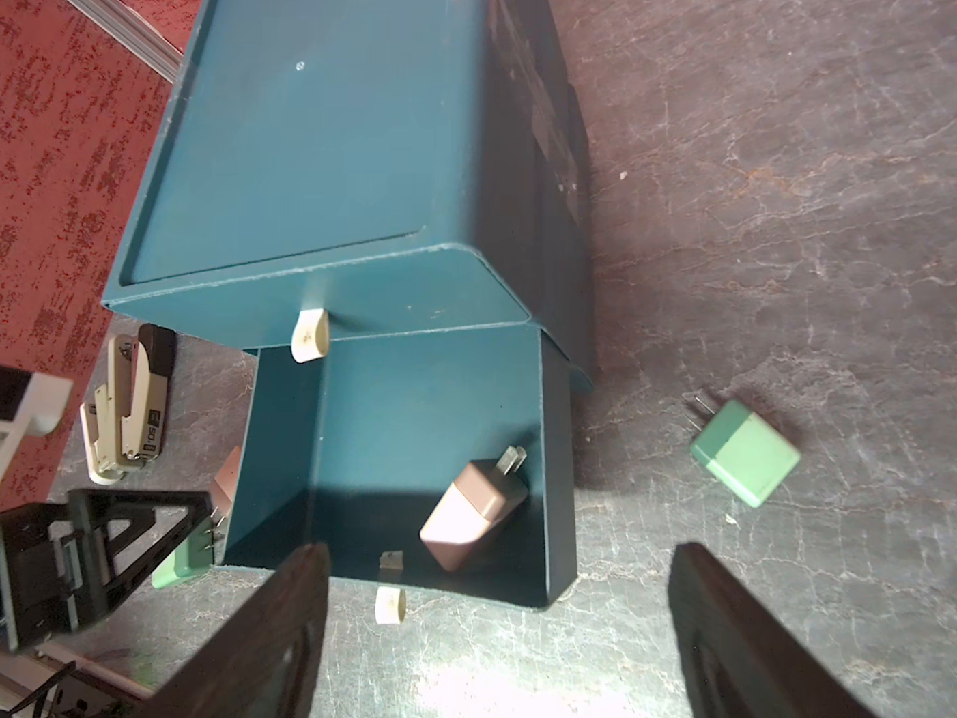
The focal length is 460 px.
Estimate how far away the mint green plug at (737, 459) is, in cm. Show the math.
True span ≈ 4.0 cm
Endpoints: (721, 480), (768, 424)
Span in pixels = sqrt((768 - 721)^2 + (480 - 424)^2) = 73 px
Depth = focal length * true span / span in pixels = 460 * 4.0 / 73 = 25.2 cm
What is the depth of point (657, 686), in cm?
26.8
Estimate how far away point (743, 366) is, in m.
0.303
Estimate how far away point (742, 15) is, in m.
0.385
